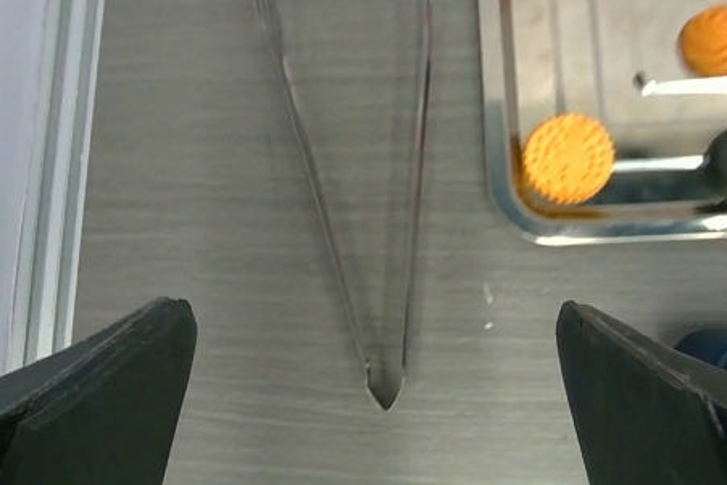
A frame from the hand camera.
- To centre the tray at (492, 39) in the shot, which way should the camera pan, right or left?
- right
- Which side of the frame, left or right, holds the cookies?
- right
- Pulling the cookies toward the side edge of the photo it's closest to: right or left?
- right
